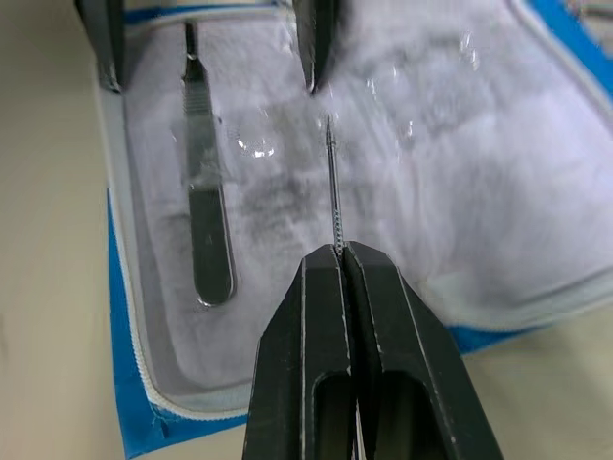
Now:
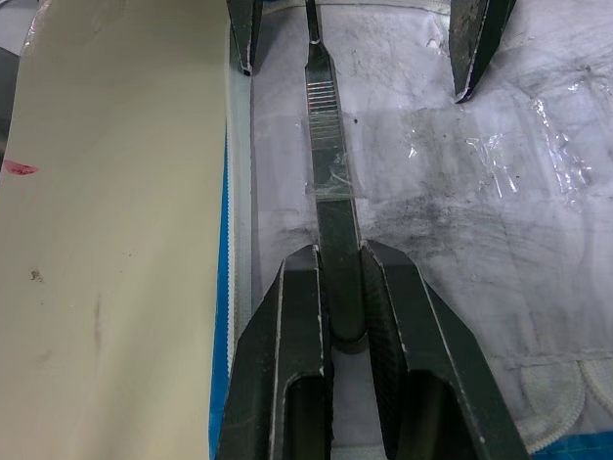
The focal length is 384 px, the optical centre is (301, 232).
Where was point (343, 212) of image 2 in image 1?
[208, 202]
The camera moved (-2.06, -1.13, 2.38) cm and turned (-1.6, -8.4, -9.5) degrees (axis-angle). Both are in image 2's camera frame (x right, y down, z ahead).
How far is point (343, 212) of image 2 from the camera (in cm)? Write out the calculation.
Same point in image 1: (208, 202)
Lens distortion: small
With the camera's turn undone = (208, 202) rotated by (1.6, 8.4, 9.5) degrees = (272, 182)
Shift in x = 272 - 343 = -71 px
Pixels from centre = 272 - 301 = -29 px
Depth = (focal length * move right - pixels from centre * move ahead) / shift = (384 * (-2.06) - (-29) * 2.38) / (-71) = (-791.04 - (-69.02)) / (-71) = -722.02 / (-71) = 10.2 cm
